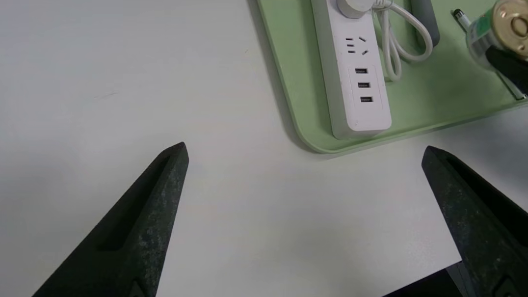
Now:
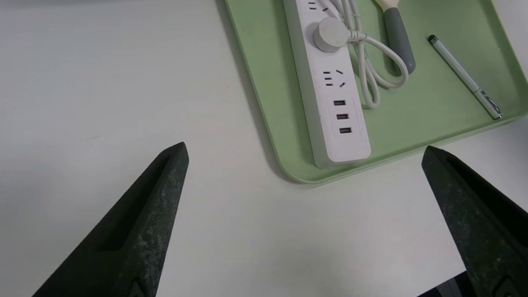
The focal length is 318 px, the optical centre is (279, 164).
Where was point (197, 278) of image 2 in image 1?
[209, 243]
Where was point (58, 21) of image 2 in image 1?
out of view
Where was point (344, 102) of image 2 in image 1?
[366, 70]
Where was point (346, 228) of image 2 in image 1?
[363, 201]
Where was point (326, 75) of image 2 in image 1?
[348, 42]
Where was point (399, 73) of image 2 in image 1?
[422, 46]
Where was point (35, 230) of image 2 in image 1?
[47, 185]
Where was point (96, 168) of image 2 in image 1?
[110, 125]
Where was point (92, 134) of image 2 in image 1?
[107, 91]
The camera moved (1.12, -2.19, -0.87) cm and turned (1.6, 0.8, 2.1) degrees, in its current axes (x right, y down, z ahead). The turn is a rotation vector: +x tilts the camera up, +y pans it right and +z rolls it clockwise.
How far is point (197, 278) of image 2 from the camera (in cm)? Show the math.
Same point in image 1: (209, 243)
Lens distortion: small
With the camera's turn undone = (209, 243) rotated by (-1.6, -0.8, -2.1) degrees = (207, 255)
Disparity in y = 255 - 278 = -23 px
Pixels from centre = 255 - 164 = 91 px
Depth = (focal length * move down - pixels from centre * move ahead) / disparity = (318 * (-2.19) - 91 * (-0.87)) / (-23) = (-696.42 - (-79.17)) / (-23) = -617.25 / (-23) = 26.8 cm
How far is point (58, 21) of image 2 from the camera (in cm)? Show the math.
Same point in image 1: out of view, so can't triangulate
Estimated depth ≈ 27.4 cm
